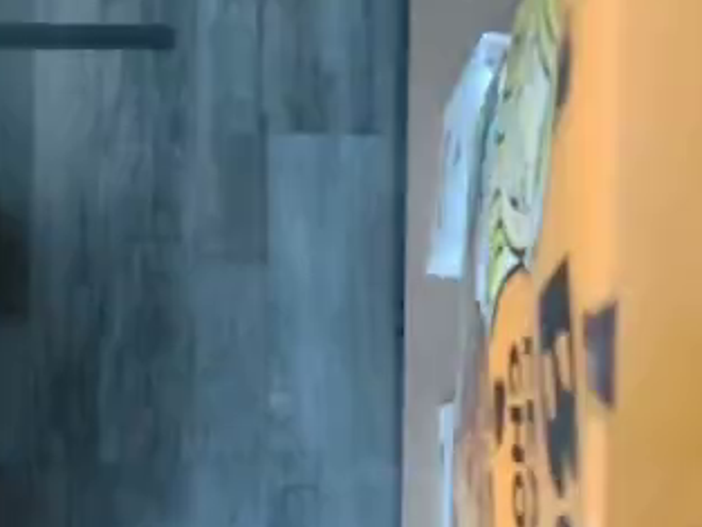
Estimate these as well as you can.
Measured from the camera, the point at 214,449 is 101.2 cm away.
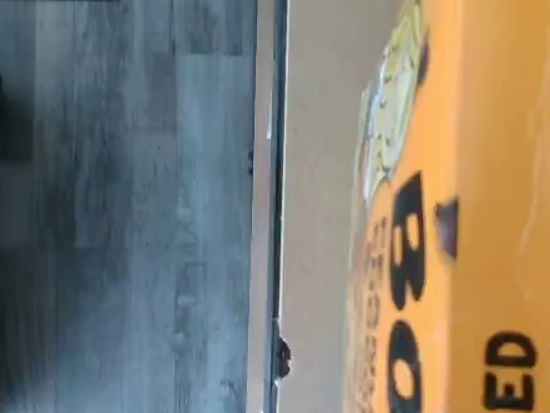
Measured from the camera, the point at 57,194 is 97.8 cm away.
